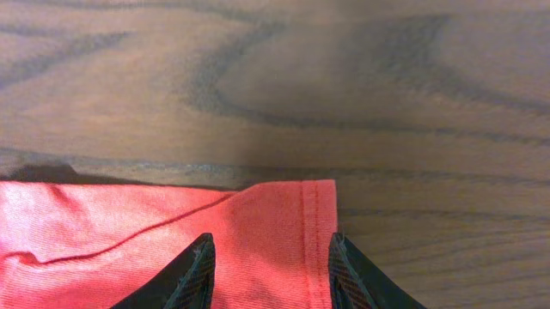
Estimate the left/right move needed to align the gripper with the orange cloth at column 92, row 237.
A) 7.8 cm left
B) 7.8 cm right
A
Along the approach axis, how far is the orange cloth at column 92, row 237 ahead of the jaws?
2.1 cm
